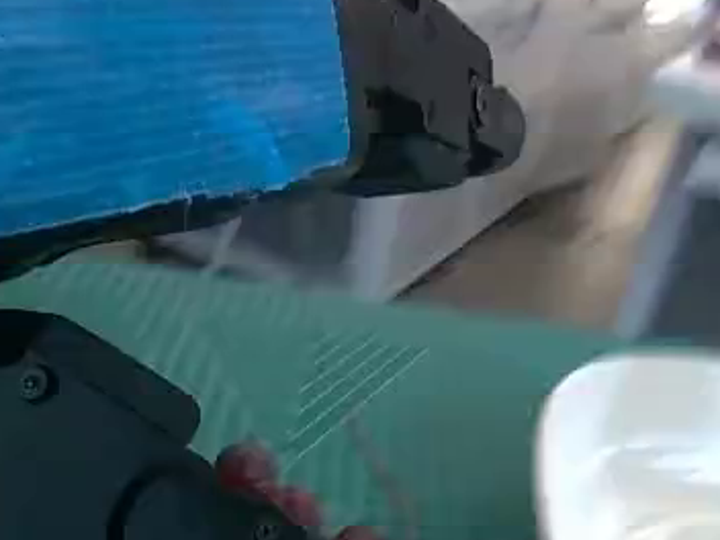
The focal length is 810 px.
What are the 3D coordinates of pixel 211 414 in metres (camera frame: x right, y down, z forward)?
(-0.062, 0.060, 0.330)

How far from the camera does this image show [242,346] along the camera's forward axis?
1.255 ft

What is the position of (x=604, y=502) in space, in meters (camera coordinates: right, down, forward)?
(0.091, 0.087, 0.293)

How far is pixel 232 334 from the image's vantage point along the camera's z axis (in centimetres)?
39.4

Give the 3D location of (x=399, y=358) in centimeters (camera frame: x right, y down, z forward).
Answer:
(2.0, 4.4, 39.6)

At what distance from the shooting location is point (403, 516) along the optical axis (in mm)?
291

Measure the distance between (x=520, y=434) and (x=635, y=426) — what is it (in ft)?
0.19

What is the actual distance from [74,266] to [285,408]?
0.535 ft

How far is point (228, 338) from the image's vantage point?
38.9 centimetres

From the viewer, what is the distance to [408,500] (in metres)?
0.30

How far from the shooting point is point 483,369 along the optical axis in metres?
0.40

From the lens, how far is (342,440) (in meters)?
0.33

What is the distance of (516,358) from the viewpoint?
1.364ft

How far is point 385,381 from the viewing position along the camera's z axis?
1.230 feet
